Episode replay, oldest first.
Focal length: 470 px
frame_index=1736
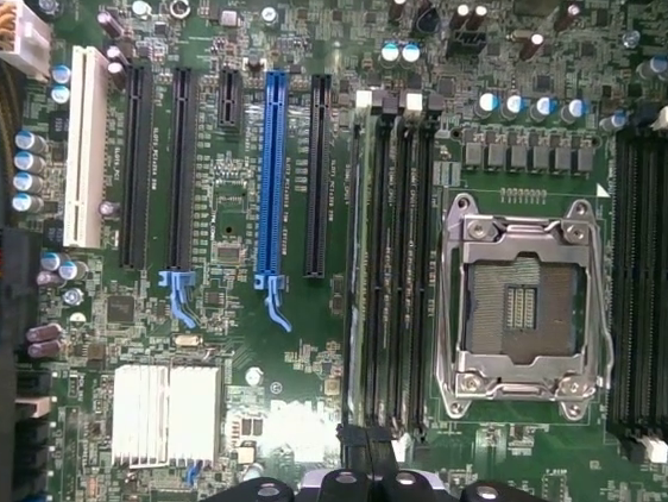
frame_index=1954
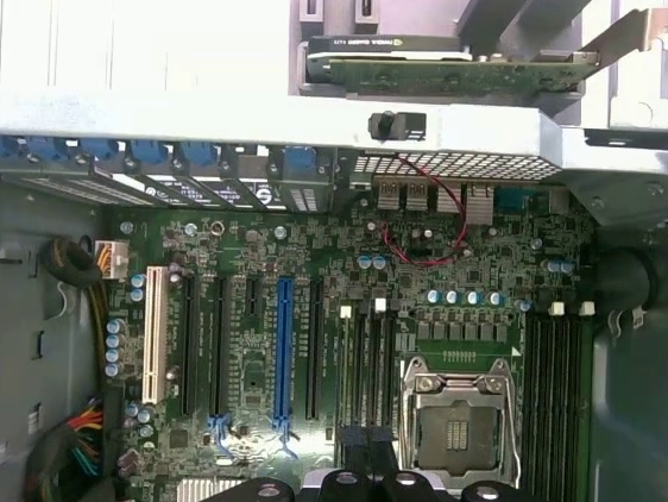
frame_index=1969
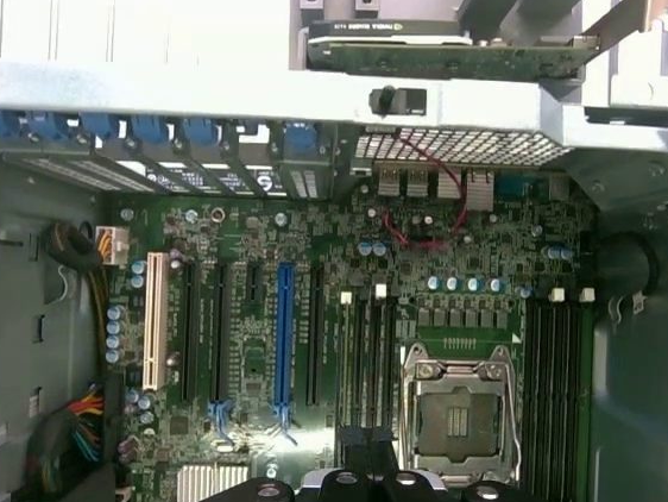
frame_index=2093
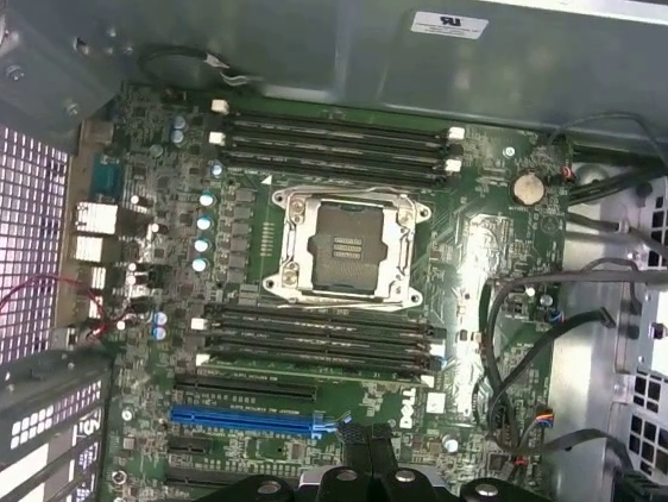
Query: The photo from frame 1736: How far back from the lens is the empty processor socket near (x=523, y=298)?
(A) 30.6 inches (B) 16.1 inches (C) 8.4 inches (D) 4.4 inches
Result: C
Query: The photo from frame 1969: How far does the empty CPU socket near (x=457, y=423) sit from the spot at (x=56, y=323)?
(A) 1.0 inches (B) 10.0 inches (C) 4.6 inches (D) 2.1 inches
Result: B
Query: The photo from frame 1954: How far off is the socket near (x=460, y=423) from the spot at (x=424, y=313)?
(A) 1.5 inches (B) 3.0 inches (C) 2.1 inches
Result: B
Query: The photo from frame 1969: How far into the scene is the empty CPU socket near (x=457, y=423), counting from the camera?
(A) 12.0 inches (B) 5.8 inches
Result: A
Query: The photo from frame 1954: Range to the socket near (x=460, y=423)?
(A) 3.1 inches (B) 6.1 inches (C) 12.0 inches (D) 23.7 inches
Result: C
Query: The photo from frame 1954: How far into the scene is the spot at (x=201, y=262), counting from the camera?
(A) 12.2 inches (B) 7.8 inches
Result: A
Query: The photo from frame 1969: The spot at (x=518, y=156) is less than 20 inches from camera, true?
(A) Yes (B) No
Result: A
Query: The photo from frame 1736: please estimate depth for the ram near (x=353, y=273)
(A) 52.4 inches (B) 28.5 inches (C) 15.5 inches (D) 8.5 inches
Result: D
